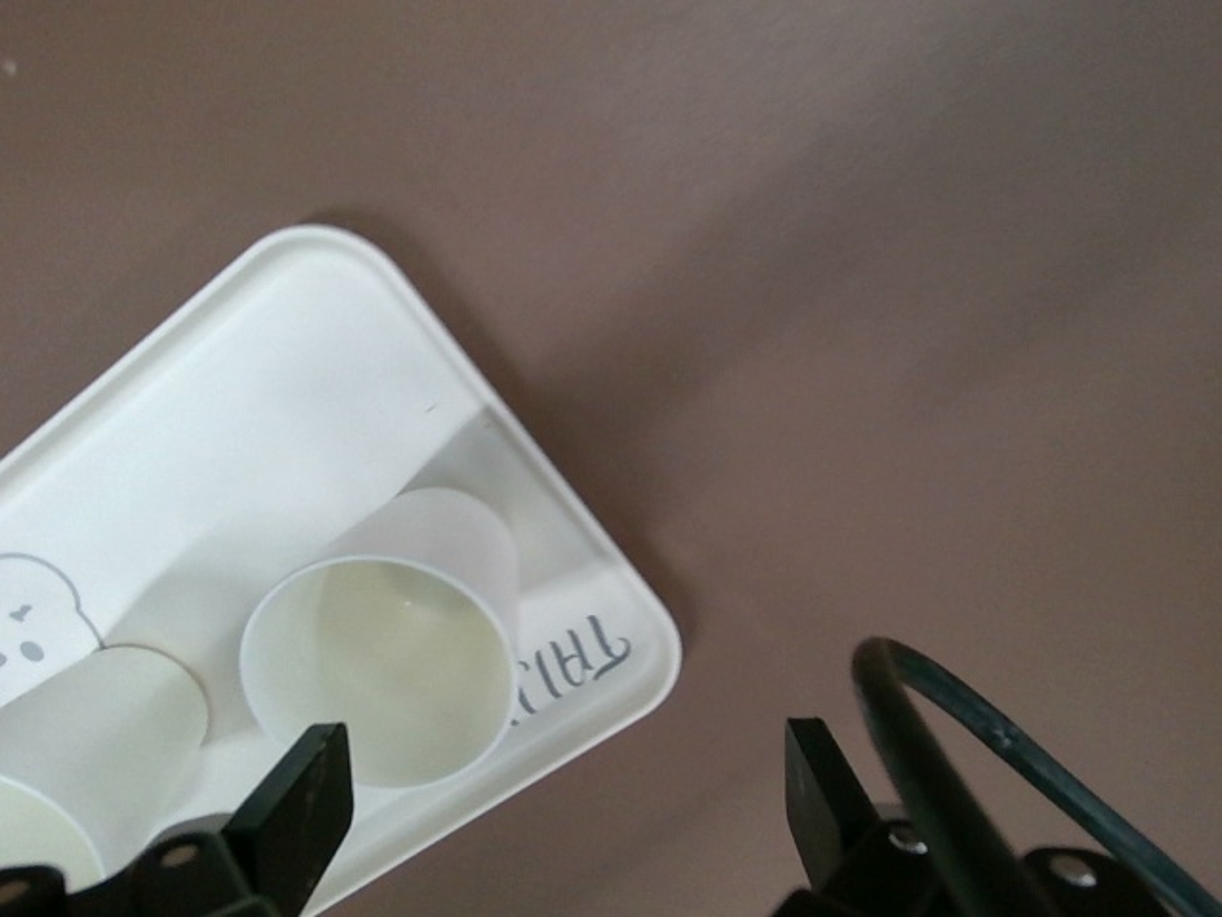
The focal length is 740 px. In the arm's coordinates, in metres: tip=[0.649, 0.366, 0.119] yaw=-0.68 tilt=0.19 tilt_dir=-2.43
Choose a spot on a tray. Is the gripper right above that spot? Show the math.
Tray: pixel (302, 392)
Spot straight below the gripper: (592, 529)
Error right in the image ≈ -0.102 m
Error up in the image ≈ 0.053 m
Image right, in the arm's axes = (cos(yaw), sin(yaw)) = (cos(-0.68), sin(-0.68)) = (0.778, -0.629)
Image up, in the arm's axes = (-sin(yaw), cos(yaw)) = (0.629, 0.778)
Move = error right × image right + error up × image up = -0.102 × (0.778, -0.629) + 0.053 × (0.629, 0.778) = (-0.046, 0.105) m
Goal = tip + move = (0.649, 0.366) + (-0.046, 0.105) = (0.603, 0.471) m
Distance to move = √((-0.046)² + 0.105²) = 0.115 m
Lined up (within 0.02 m)? 0.115 ≥ 0.02, so no
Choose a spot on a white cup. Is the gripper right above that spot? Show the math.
White cup: pixel (388, 635)
Spot straight below the gripper: (592, 529)
Error right in the image ≈ -0.081 m
Error up in the image ≈ -0.043 m
Image right, in the arm's axes = (cos(yaw), sin(yaw)) = (cos(-0.68), sin(-0.68)) = (0.778, -0.629)
Image up, in the arm's axes = (-sin(yaw), cos(yaw)) = (0.629, 0.778)
Move = error right × image right + error up × image up = -0.081 × (0.778, -0.629) + (-0.043) × (0.629, 0.778) = (-0.090, 0.017) m
Goal = tip + move = (0.649, 0.366) + (-0.090, 0.017) = (0.559, 0.383) m
Distance to move = √((-0.090)² + 0.017²) = 0.092 m
Lined up (within 0.02 m)? 0.092 ≥ 0.02, so no
